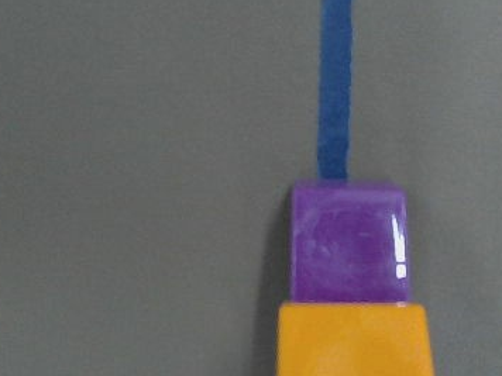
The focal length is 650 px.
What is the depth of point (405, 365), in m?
0.142
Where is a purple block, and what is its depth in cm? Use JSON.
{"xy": [349, 227], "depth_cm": 17.7}
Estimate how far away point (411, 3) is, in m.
0.200
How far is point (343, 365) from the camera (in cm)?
14.3
